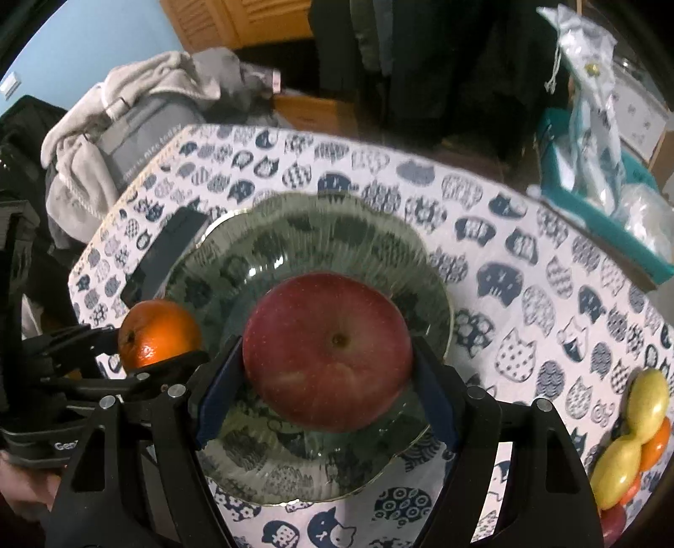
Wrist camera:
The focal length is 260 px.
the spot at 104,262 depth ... 31 centimetres.
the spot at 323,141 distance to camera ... 29 centimetres.
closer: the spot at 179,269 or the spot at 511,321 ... The spot at 511,321.
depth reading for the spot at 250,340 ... 10 centimetres.
